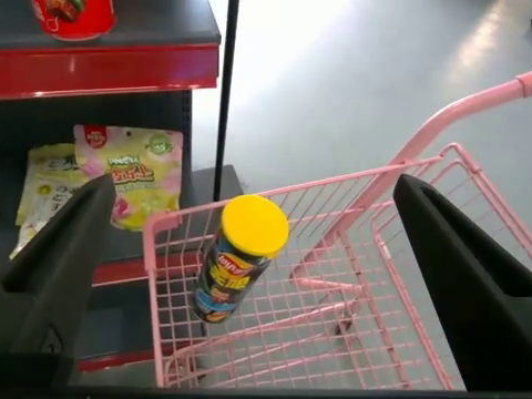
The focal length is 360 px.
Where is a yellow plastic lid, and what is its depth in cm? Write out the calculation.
Position in the image: (254, 221)
Edges: (222, 226), (288, 226)
Size in pixels = 288 - 222 = 66 px
Physical size ≈ 6.6 cm
Distance = focal length · physical size / size in pixels = 360 · 6.6 / 66 = 36.0 cm
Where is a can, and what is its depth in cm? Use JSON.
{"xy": [249, 242], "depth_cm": 33.7}
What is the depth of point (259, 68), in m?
1.826
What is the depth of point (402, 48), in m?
2.034
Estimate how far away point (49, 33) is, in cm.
29.8
